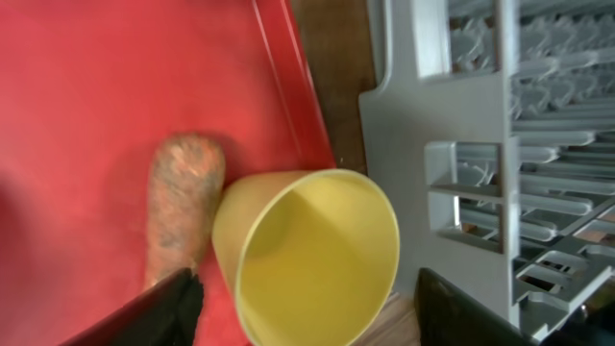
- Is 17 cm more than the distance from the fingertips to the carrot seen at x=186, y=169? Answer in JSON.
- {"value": true}
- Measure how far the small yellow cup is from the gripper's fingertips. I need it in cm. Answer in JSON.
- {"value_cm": 8.8}
